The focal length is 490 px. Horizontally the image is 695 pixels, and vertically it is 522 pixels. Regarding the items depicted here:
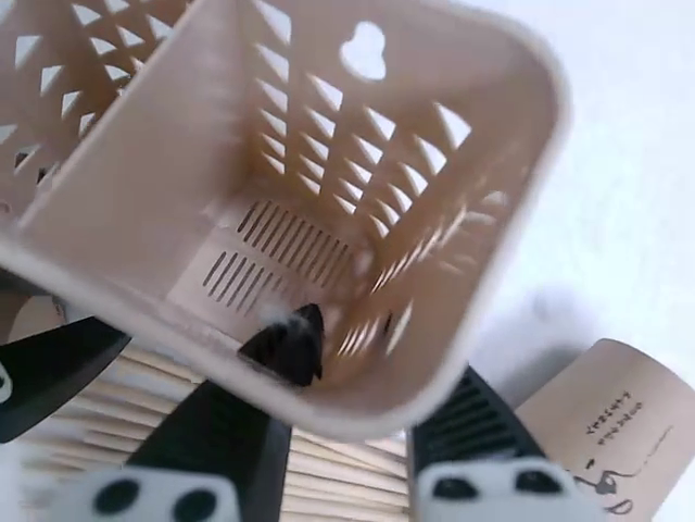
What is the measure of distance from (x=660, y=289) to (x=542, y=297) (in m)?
0.053

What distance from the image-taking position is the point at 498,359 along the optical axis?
0.229 meters

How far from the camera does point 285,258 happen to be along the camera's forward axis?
0.204 meters

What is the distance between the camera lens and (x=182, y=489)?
0.076 meters

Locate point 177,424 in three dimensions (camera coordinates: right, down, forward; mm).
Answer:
(-35, 31, 94)

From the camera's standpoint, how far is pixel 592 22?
8.25 inches

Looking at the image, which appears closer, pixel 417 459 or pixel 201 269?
pixel 417 459

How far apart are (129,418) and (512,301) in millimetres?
188

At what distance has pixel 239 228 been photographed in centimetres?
20.3

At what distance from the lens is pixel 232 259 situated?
20.2cm

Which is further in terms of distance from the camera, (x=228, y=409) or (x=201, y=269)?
(x=201, y=269)

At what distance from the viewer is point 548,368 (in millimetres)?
229

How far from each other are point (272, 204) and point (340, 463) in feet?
0.426

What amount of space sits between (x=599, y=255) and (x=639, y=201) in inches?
1.12

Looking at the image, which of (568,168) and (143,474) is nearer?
(143,474)

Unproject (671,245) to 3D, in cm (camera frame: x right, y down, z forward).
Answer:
(14.0, -0.7, 22.0)

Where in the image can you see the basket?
(163, 163)

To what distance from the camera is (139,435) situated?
236 mm
